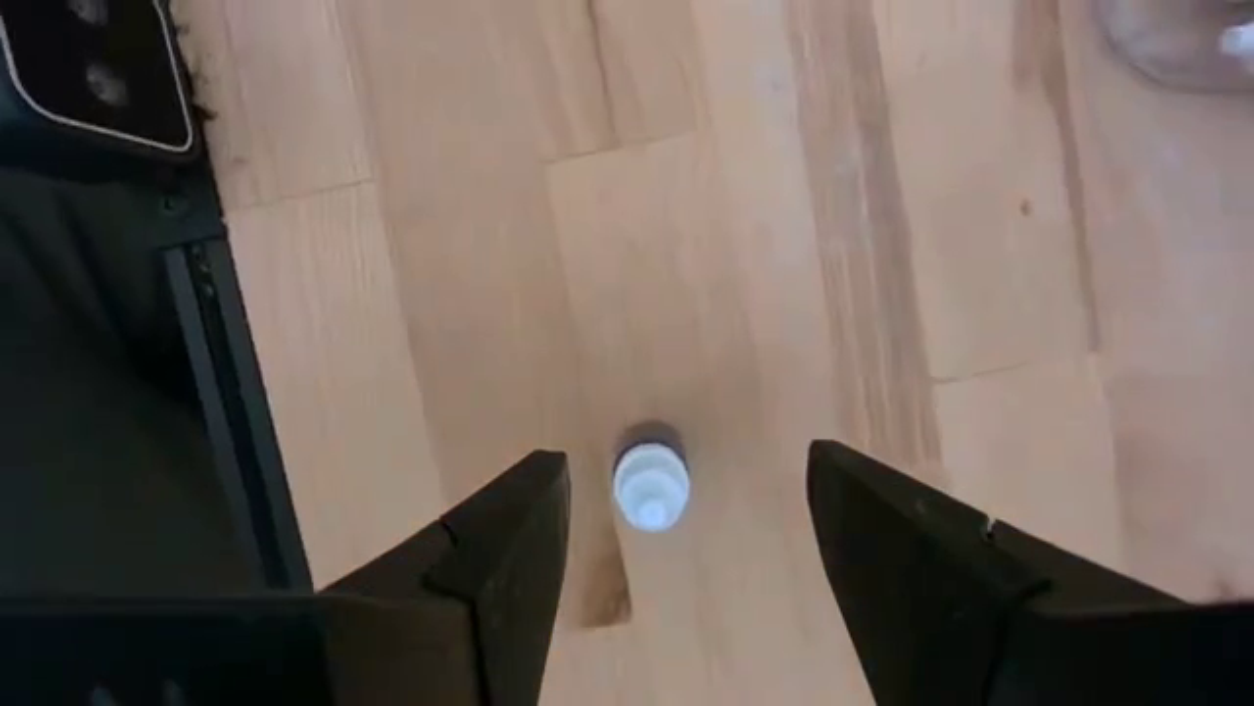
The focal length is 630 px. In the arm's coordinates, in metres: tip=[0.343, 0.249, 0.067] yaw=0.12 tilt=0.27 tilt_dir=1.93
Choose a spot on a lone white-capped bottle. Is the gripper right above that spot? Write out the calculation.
Lone white-capped bottle: at (651, 487)
Going straight down, the gripper lands at: (684, 400)
Gap right in the picture ≈ -0.008 m
Gap up in the picture ≈ -0.015 m
Picture right, in the arm's axes = (cos(yaw), sin(yaw)) = (cos(0.12), sin(0.12)) = (0.993, 0.120)
Picture up, in the arm's axes = (-sin(yaw), cos(yaw)) = (-0.120, 0.993)
Move = gap right * picture right + gap up * picture up = -0.008 * (0.993, 0.120) + (-0.015) * (-0.120, 0.993) = (-0.006, -0.016) m
New position = tip + move = (0.343, 0.249) + (-0.006, -0.016) = (0.337, 0.233) m
Distance to move = sqrt((-0.006)^2 + (-0.016)^2) = 0.017 m
Lined up (within 0.02 m)? 0.017 < 0.02, so yes
